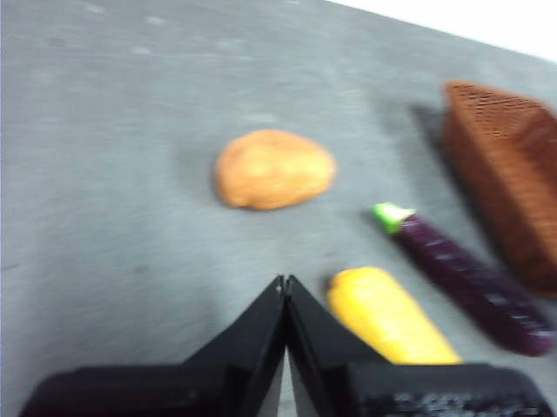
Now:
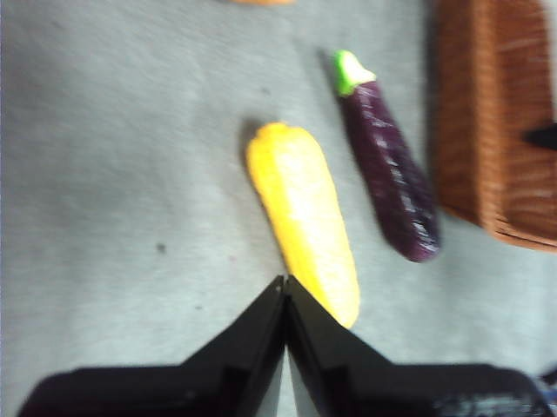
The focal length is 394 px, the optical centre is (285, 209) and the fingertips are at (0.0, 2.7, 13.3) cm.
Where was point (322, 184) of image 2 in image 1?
[401, 303]
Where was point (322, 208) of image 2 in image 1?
[410, 325]
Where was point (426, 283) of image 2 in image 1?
out of view
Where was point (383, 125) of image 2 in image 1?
[437, 243]
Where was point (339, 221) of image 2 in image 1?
[432, 332]
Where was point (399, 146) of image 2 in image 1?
[460, 254]
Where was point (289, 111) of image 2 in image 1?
[354, 261]
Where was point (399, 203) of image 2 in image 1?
[486, 302]
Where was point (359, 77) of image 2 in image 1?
[399, 216]
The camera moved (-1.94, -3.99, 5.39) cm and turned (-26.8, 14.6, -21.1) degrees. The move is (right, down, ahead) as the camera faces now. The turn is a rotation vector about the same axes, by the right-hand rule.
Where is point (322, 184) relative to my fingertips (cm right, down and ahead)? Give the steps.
Match in image 1: (401, 303)
Lens distortion: small
Corrected for the turn = (401, 303) rotated by (26.8, -14.6, 21.1) degrees = (291, 134)
Disparity in y = 134 - 184 = -50 px
Pixels from centre = 134 - 209 = -75 px
Depth = (focal length × move down - pixels from centre × move ahead) / disparity = (394 × (-3.99) - (-75) × 5.39) / (-50) = (-1572.06 - (-404.25)) / (-50) = -1167.81 / (-50) = 23.4 cm
Right of the camera = (x - centre x) × depth / focal length = (322 - 285) × 23.4 / 394 = 2.2 cm
Down from the camera = (y - centre y) × depth / focal length = (184 - 209) × 23.4 / 394 = -1.5 cm
Offset = (right, down, depth) - fingertips = (2.2, -1.5, 23.4) - (0.0, 2.7, 13.3) = (2.2, -4.2, 10.1) cm
Between the fingers? no
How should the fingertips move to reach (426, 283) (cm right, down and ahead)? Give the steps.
Match in image 1: out of view, so can't triangulate
Depth by eye ≈ 36.4 cm
Right of the camera = (x - centre x) × depth / focal length = (426 - 285) × 36.4 / 394 = 13.0 cm
Down from the camera = (y - centre y) × depth / focal length = (283 - 209) × 36.4 / 394 = 6.8 cm
Offset = (right, down, depth) - fingertips = (13.0, 6.8, 36.4) - (0.0, 2.7, 13.3) = (13.0, 4.1, 23.1) cm
Between the fingers? no
